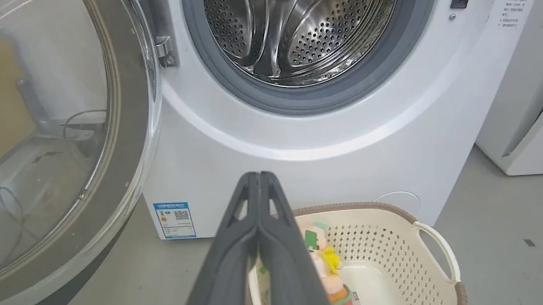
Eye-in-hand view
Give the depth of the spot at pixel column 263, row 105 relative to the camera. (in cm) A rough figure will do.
That's 49 centimetres.
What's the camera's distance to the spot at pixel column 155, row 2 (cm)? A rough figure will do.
Its depth is about 39 centimetres.
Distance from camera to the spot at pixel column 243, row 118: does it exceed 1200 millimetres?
Nope
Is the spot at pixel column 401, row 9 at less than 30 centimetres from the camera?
Nope
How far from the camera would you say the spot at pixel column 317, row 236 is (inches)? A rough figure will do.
Somewhere near 20 inches.
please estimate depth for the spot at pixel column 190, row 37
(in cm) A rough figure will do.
Somewhere near 42 centimetres.
